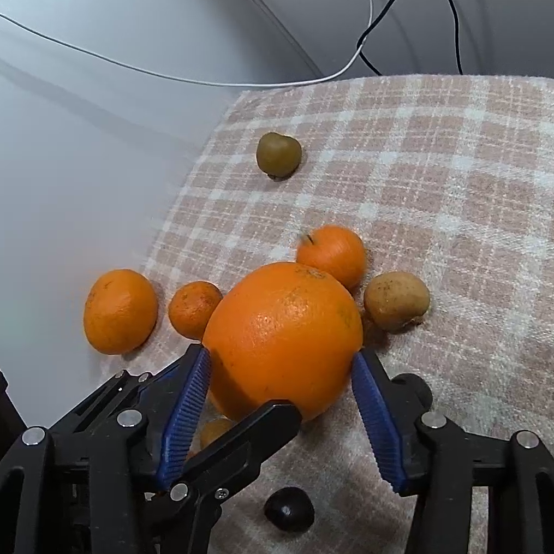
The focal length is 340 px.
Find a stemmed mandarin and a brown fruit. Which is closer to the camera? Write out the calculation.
Stemmed mandarin: at (332, 254), depth ≈ 15.7 cm
Brown fruit: at (394, 300), depth ≈ 13.6 cm
Compare the depths: 13.6 < 15.7
Closer: brown fruit
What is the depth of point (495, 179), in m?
0.143
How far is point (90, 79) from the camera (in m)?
0.239
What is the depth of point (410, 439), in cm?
6.8
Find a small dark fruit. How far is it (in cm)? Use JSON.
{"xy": [288, 508], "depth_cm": 12.5}
